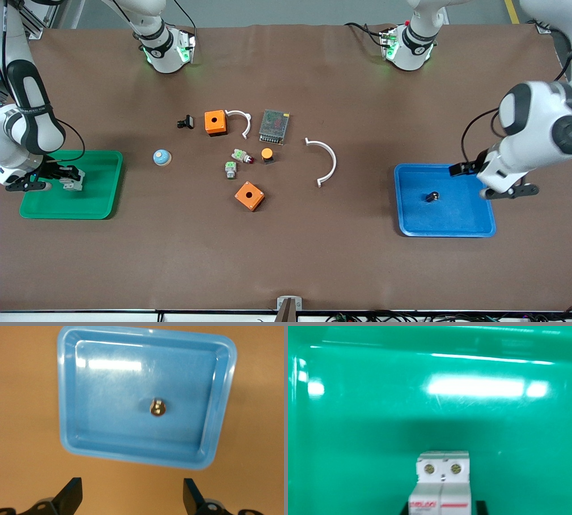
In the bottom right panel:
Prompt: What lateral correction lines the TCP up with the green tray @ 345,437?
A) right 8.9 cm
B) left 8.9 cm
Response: B

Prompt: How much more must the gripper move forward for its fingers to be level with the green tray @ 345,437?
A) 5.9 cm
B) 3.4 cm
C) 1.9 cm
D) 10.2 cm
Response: B

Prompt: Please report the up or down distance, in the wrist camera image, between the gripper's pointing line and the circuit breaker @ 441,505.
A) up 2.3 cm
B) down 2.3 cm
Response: A

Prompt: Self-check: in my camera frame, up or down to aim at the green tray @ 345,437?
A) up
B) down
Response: A

